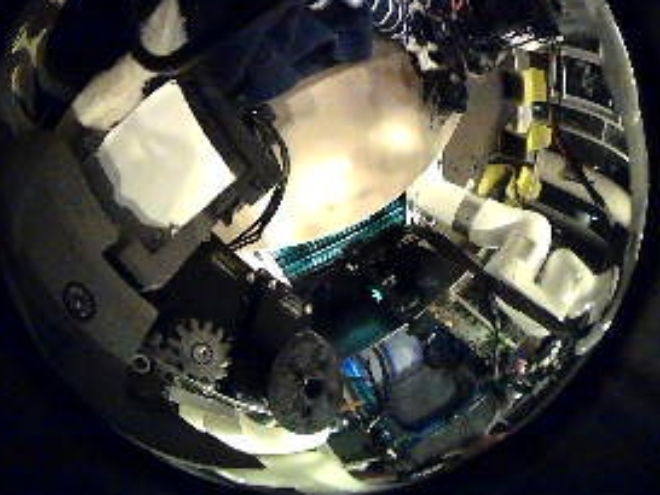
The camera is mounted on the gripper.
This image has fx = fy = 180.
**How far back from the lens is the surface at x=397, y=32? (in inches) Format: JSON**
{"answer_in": 4.9}

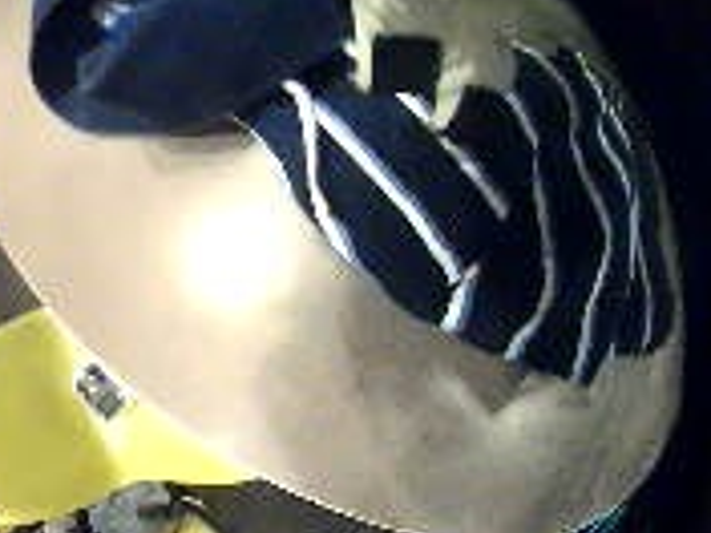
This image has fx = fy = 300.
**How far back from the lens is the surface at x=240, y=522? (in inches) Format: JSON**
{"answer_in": 37.6}

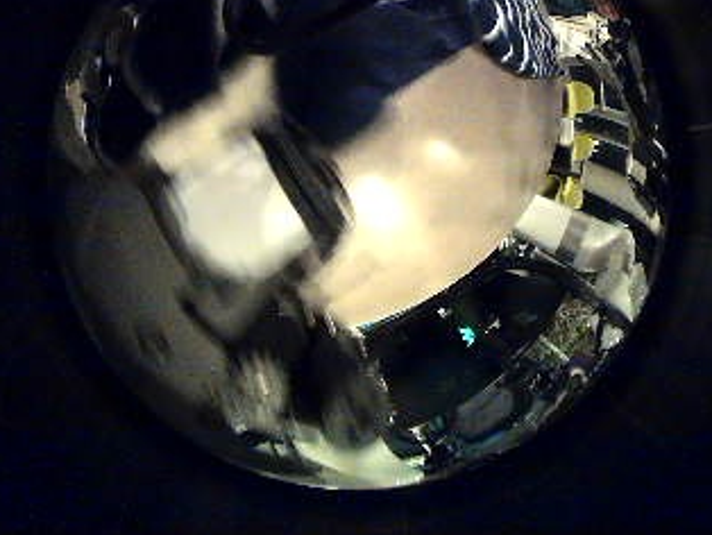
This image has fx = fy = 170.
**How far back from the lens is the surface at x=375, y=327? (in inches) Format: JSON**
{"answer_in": 12.8}

